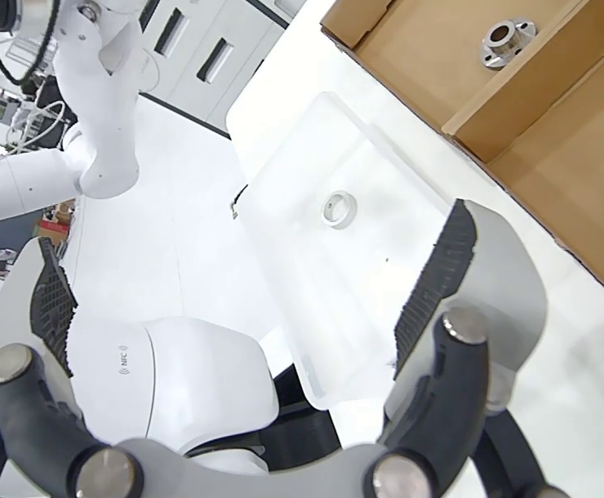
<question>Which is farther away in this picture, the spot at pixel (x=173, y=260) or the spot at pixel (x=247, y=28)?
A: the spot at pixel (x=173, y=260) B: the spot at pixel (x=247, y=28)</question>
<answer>A</answer>
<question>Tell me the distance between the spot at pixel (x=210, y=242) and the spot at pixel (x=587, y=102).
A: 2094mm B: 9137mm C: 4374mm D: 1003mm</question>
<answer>A</answer>
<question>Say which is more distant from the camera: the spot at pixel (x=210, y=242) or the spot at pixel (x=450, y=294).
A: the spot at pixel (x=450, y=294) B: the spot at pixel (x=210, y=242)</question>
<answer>B</answer>
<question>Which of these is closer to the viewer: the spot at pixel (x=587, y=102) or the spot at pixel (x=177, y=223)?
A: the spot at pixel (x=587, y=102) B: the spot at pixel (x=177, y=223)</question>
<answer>A</answer>
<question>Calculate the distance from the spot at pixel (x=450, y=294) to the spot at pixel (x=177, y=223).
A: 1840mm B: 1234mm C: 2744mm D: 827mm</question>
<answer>C</answer>
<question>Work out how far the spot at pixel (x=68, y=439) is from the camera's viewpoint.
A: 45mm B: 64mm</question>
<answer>B</answer>
